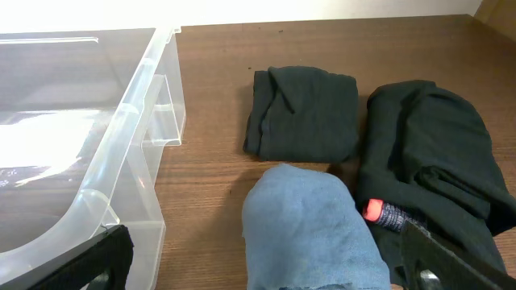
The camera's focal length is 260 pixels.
Along the image's vertical axis, the black garment seen at <301, 123> is displaced from the blue cloth seen at <312, 250> in this direction: up.
the black garment seen at <301, 123> is the destination; in depth from the camera, the blue cloth seen at <312, 250> goes farther
